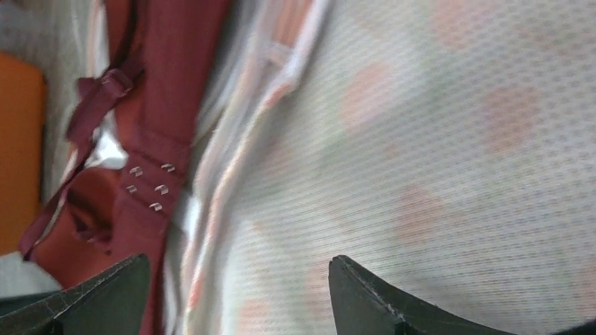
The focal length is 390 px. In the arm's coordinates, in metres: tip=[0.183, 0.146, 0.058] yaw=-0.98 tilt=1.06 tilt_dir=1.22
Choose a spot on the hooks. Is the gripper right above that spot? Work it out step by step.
Hooks: at (163, 189)
Where the gripper would land: (321, 246)
Gap right in the image ≈ -0.101 m
Gap up in the image ≈ 0.026 m
Image right, in the arm's axes = (cos(yaw), sin(yaw)) = (cos(-0.98), sin(-0.98)) = (0.557, -0.830)
Image up, in the arm's axes = (-sin(yaw), cos(yaw)) = (0.830, 0.557)
Move = gap right × image right + gap up × image up = -0.101 × (0.557, -0.830) + 0.026 × (0.830, 0.557) = (-0.035, 0.098) m
New position = tip + move = (0.183, 0.146) + (-0.035, 0.098) = (0.148, 0.244) m
Distance to move = √((-0.035)² + 0.098²) = 0.104 m
Lined up (within 0.02 m)? 0.104 ≥ 0.02, so no
